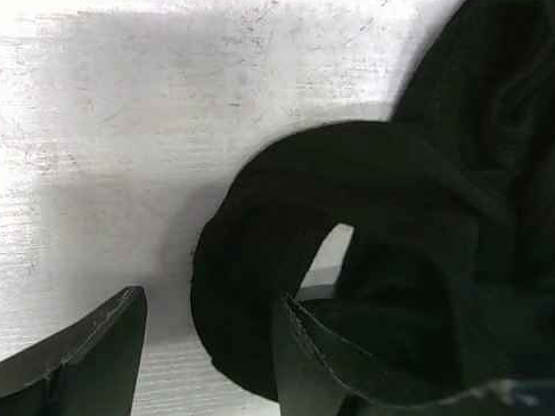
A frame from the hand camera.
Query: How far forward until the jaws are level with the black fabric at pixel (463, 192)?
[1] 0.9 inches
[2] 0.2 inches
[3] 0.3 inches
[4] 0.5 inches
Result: [1]
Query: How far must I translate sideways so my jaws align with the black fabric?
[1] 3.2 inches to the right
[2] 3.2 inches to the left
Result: [1]
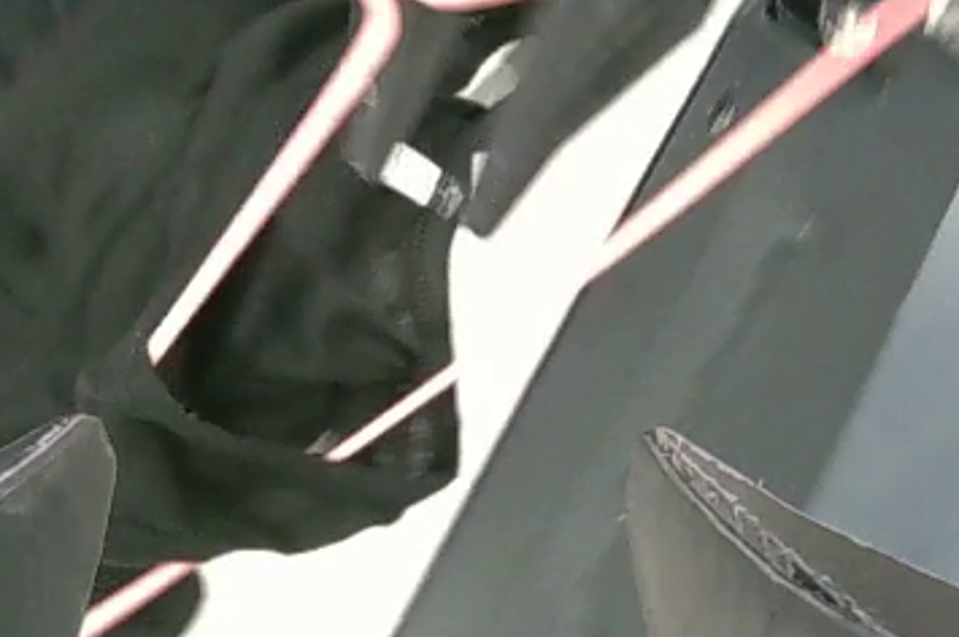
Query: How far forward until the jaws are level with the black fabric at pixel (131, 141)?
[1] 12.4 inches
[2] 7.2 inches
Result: [2]
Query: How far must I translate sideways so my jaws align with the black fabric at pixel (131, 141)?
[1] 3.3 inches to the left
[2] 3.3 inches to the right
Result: [1]
